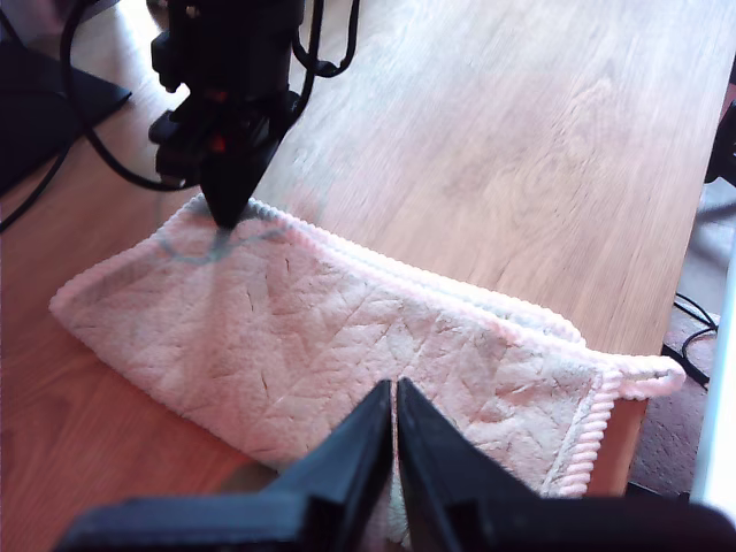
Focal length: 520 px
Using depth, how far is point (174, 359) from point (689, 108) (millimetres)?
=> 402 millimetres
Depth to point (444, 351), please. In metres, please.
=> 0.275 metres
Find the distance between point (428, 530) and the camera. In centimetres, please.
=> 8.9 centimetres
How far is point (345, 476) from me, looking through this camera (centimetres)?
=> 8.5 centimetres
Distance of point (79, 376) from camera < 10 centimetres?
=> no
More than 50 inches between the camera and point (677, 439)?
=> no
